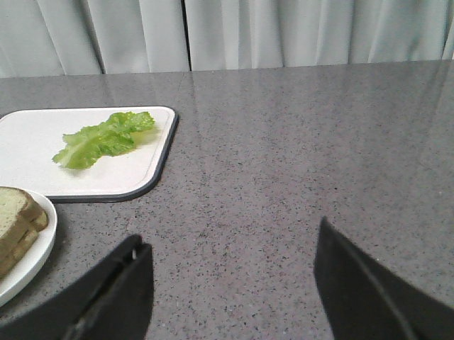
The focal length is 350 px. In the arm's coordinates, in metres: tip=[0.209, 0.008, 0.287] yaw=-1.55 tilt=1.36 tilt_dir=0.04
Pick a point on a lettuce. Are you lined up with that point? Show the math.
Lettuce: at (109, 138)
Where the gripper would land if lowered straight down: below the image
Error right in the image ≈ -0.184 m
Error up in the image ≈ 0.356 m
Image right, in the arm's axes = (cos(yaw), sin(yaw)) = (cos(-1.55), sin(-1.55)) = (0.021, -1.000)
Image up, in the arm's axes = (-sin(yaw), cos(yaw)) = (1.000, 0.021)
Move = error right × image right + error up × image up = -0.184 × (0.021, -1.000) + 0.356 × (1.000, 0.021) = (0.352, 0.191) m
New position = tip + move = (0.209, 0.008) + (0.352, 0.191) = (0.561, 0.199) m
Length of the move = √(0.352² + 0.191²) = 0.400 m
Lined up (within 0.02 m)? 0.400 ≥ 0.02, so no
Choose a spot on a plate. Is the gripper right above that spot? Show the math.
Plate: at (29, 265)
Where the gripper would land if lowered straight down: below the image
Error right in the image ≈ -0.208 m
Error up in the image ≈ 0.148 m
Image right, in the arm's axes = (cos(yaw), sin(yaw)) = (cos(-1.55), sin(-1.55)) = (0.021, -1.000)
Image up, in the arm's axes = (-sin(yaw), cos(yaw)) = (1.000, 0.021)
Move = error right × image right + error up × image up = -0.208 × (0.021, -1.000) + 0.148 × (1.000, 0.021) = (0.144, 0.211) m
New position = tip + move = (0.209, 0.008) + (0.144, 0.211) = (0.353, 0.219) m
Length of the move = √(0.144² + 0.211²) = 0.255 m
Lined up (within 0.02 m)? 0.255 ≥ 0.02, so no
